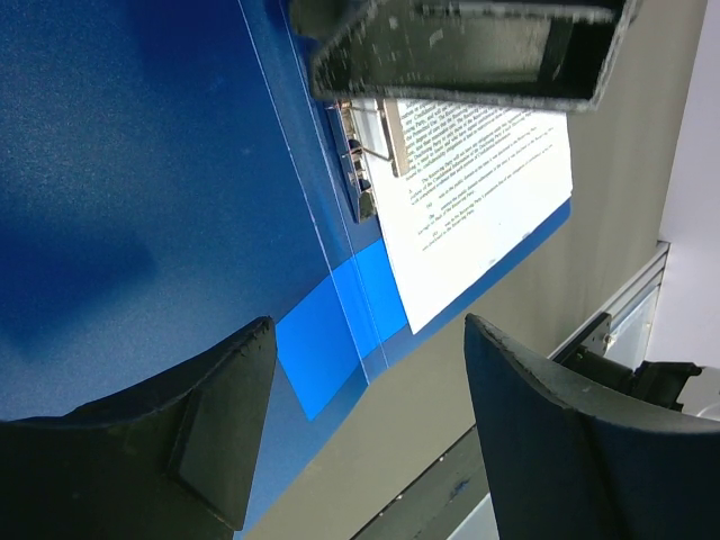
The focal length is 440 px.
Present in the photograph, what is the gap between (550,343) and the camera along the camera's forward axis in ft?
1.604

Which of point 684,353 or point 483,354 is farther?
point 684,353

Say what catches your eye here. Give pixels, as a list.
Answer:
- metal rings (366, 169)

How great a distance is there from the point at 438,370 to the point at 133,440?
1.010ft

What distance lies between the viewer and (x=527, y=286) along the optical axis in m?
0.409

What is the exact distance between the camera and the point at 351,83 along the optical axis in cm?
13.4

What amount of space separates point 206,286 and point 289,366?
0.237 ft

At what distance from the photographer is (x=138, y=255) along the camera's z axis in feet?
0.582

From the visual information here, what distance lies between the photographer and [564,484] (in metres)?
0.073

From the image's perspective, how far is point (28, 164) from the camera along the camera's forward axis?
14.6 centimetres

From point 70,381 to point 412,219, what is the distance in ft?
0.640

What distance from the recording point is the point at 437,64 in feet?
0.434

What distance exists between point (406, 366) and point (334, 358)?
73 millimetres

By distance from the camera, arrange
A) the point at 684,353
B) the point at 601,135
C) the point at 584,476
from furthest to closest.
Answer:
the point at 684,353
the point at 601,135
the point at 584,476

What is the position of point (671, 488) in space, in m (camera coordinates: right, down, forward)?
(0.036, 0.026, 0.052)

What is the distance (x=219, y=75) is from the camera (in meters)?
0.178

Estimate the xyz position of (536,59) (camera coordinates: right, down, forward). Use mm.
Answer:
(53, -66, 136)

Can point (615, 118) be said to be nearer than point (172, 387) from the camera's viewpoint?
No
